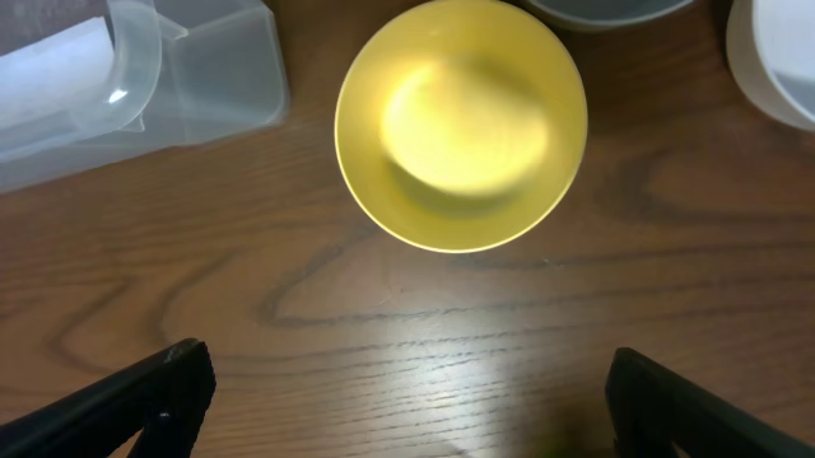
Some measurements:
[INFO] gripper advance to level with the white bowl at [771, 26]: 152 millimetres.
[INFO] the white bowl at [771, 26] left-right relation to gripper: Right.
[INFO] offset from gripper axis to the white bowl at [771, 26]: Right: 178 millimetres / up: 77 millimetres.
